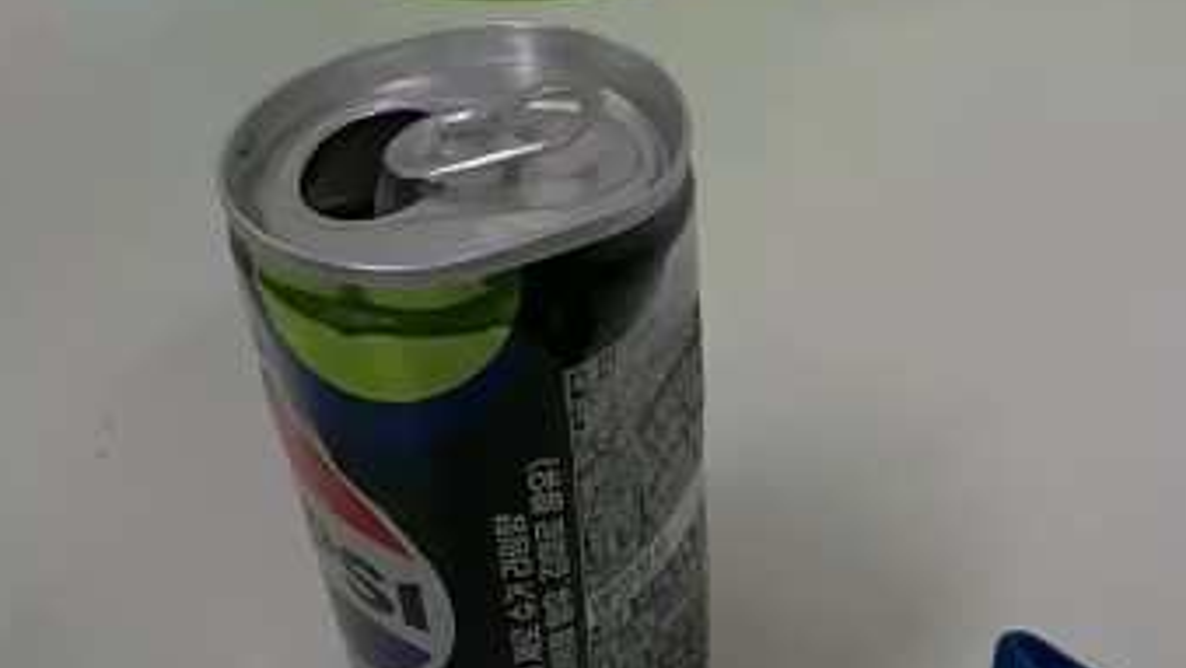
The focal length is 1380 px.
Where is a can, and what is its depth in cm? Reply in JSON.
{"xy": [477, 327], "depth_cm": 13.6}
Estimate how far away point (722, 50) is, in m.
0.376
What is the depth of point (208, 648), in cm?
22.9
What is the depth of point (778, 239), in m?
0.303
